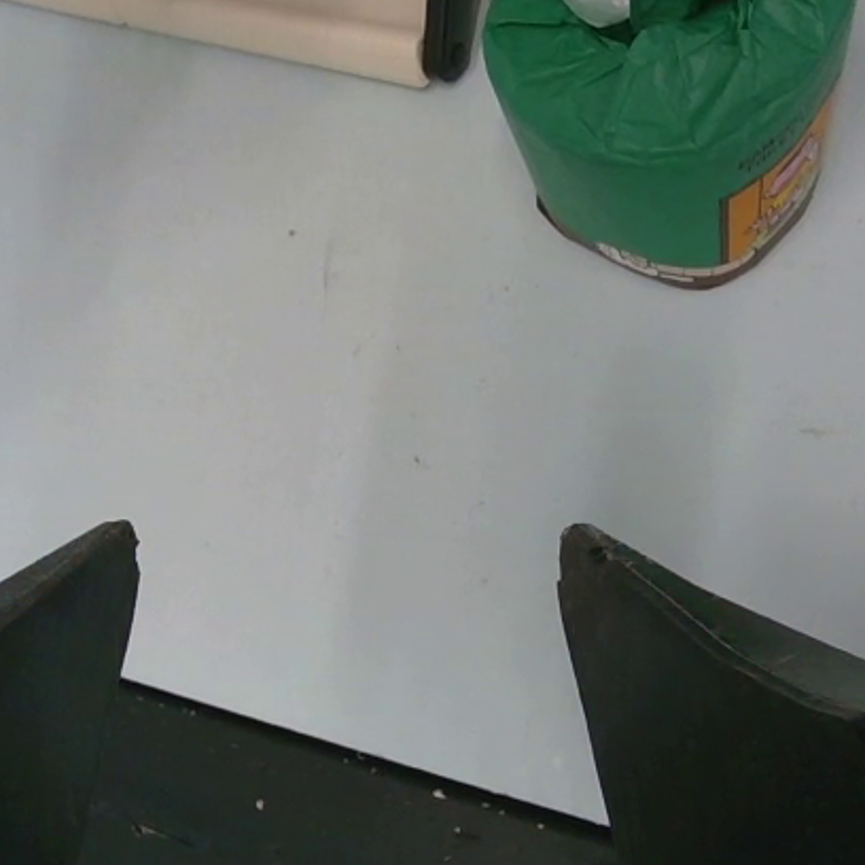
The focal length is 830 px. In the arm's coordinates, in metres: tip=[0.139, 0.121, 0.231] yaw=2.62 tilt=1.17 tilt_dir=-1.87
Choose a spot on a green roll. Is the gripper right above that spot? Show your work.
Green roll: at (664, 68)
Where the gripper would land: (596, 600)
Error right in the image: about 0.054 m
Error up in the image: about 0.146 m
Image right, in the arm's axes = (cos(yaw), sin(yaw)) = (cos(2.62), sin(2.62)) = (-0.867, 0.498)
Image up, in the arm's axes = (-sin(yaw), cos(yaw)) = (-0.498, -0.867)
Move = error right * image right + error up * image up = 0.054 * (-0.867, 0.498) + 0.146 * (-0.498, -0.867) = (-0.120, -0.100) m
New position = tip + move = (0.139, 0.121) + (-0.120, -0.100) = (0.019, 0.021) m
Distance to move = sqrt((-0.120)^2 + (-0.100)^2) = 0.156 m
Lined up (within 0.02 m)? 0.156 >= 0.02, so no
